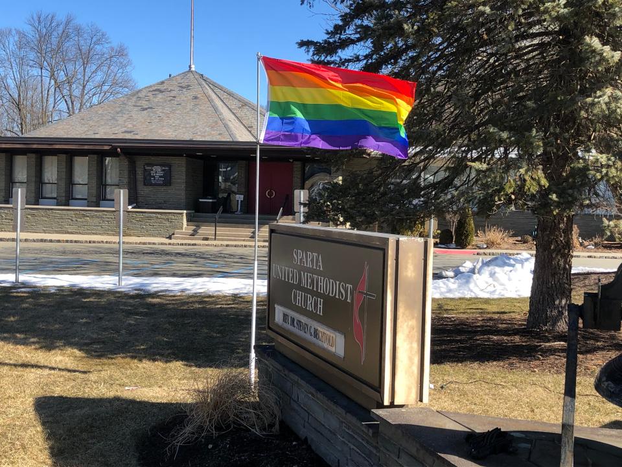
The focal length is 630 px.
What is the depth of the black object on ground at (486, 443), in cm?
318.2
